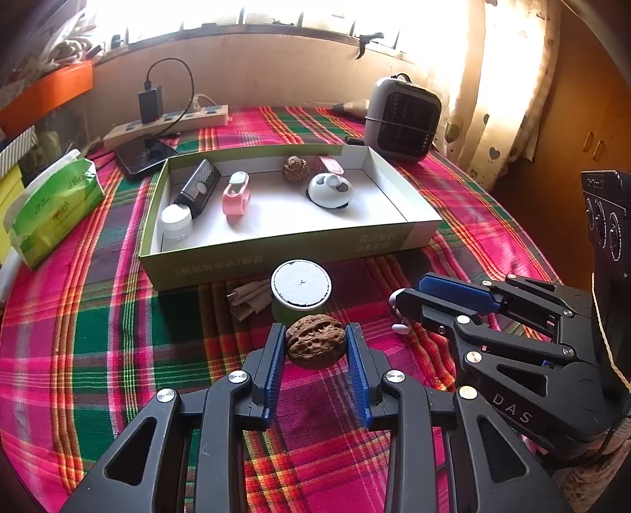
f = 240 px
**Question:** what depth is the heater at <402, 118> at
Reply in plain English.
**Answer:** Approximately 295 millimetres.

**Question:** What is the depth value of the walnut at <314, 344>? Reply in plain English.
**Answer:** 106 millimetres, roughly.

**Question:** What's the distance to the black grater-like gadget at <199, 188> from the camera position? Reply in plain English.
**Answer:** Roughly 193 millimetres.

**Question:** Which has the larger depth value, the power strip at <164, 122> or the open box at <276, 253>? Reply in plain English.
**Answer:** The power strip.

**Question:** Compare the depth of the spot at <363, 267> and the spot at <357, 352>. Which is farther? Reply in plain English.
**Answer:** The farther one is the spot at <363, 267>.

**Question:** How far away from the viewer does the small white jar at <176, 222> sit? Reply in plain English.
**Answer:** Roughly 165 millimetres from the viewpoint.

